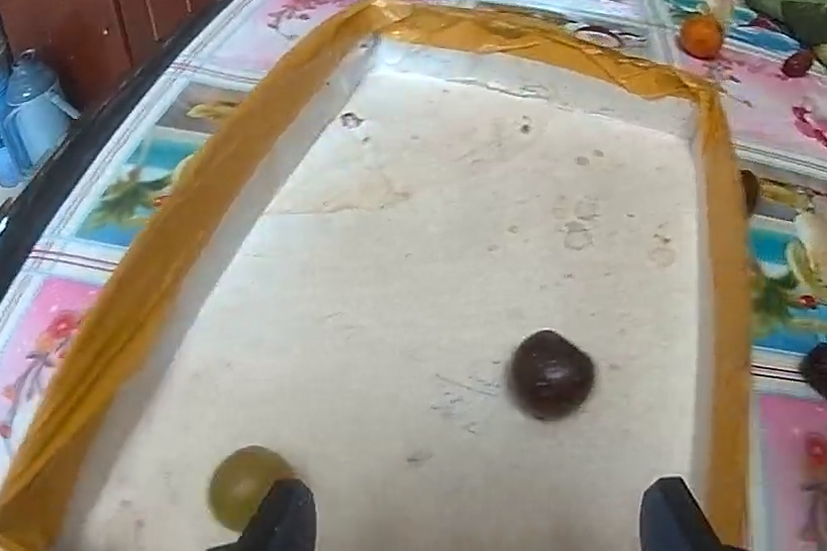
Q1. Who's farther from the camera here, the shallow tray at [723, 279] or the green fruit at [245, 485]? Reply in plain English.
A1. Comparing the shallow tray at [723, 279] with the green fruit at [245, 485], the object at greater depth is the shallow tray.

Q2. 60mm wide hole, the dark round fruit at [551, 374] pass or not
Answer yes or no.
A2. Yes

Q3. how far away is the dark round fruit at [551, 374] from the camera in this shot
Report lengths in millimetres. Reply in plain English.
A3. The dark round fruit at [551, 374] sits 185mm from the camera.

